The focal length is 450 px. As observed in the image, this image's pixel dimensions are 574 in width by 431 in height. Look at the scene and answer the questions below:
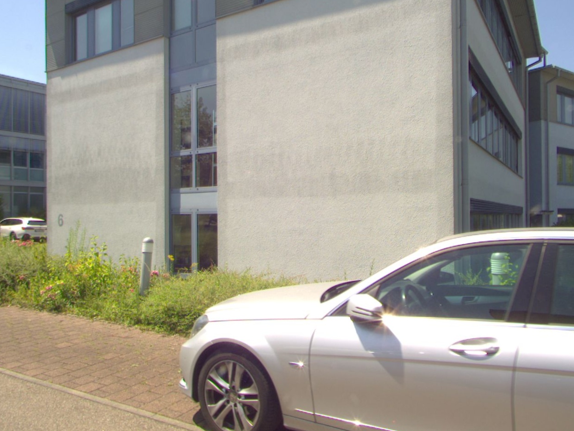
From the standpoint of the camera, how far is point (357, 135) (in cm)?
935

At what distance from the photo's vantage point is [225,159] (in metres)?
11.2

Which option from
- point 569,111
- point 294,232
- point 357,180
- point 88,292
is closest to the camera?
point 88,292

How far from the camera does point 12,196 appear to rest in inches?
1368

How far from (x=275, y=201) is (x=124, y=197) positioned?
5.34 m

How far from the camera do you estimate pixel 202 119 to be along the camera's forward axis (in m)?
13.4

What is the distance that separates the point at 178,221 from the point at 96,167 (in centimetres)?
344

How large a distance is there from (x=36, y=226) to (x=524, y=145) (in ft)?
84.8

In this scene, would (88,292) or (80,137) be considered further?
(80,137)

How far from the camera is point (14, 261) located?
27.0 ft

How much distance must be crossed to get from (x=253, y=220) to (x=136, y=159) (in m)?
4.50

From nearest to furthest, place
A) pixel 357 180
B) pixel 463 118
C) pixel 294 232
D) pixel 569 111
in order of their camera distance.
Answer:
1. pixel 463 118
2. pixel 357 180
3. pixel 294 232
4. pixel 569 111

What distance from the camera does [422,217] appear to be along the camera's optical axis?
8.68 meters

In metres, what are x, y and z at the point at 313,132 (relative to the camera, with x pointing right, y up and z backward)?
(0.59, 1.75, -9.92)

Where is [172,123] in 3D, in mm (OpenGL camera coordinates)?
(-3160, 2444, -12495)

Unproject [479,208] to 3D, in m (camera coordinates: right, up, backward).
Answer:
(4.52, 0.16, -10.56)

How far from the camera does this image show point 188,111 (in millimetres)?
13191

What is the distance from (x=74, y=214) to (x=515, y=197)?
15624 mm

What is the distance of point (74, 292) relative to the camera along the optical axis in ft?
23.8

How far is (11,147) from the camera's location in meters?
34.6

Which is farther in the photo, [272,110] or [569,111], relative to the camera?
[569,111]

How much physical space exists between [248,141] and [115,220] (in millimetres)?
5329

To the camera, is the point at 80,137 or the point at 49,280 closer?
the point at 49,280
